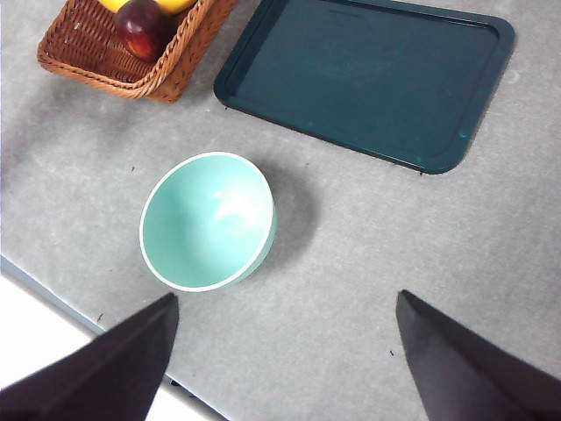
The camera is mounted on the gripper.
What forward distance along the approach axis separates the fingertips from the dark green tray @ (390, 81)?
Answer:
In the gripper's forward direction, the gap from the tips to the dark green tray measures 0.293 m.
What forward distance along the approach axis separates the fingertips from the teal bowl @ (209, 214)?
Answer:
In the gripper's forward direction, the gap from the tips to the teal bowl measures 0.251 m.
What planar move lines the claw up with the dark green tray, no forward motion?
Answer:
Depth aside, aligning with the dark green tray needs a move of 0.098 m right and 0.049 m up.
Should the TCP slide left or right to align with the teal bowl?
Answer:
From the hand's current position, the teal bowl is to the left.
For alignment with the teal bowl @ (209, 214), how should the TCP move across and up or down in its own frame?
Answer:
To line the gripper up with the teal bowl @ (209, 214) in its own frame, it should move 0.076 m left and 0.071 m down.
